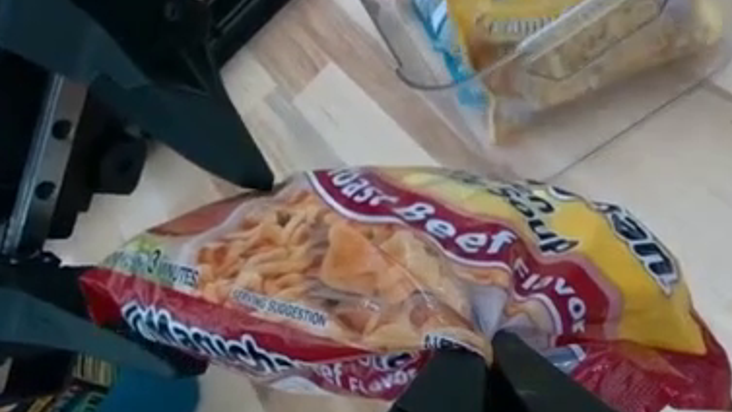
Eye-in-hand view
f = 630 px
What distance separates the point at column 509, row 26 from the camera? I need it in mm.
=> 320
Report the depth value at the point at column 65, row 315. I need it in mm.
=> 178
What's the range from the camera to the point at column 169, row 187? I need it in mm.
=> 528
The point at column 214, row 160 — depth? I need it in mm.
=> 157
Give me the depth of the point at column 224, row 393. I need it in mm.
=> 393
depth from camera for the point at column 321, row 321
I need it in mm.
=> 113
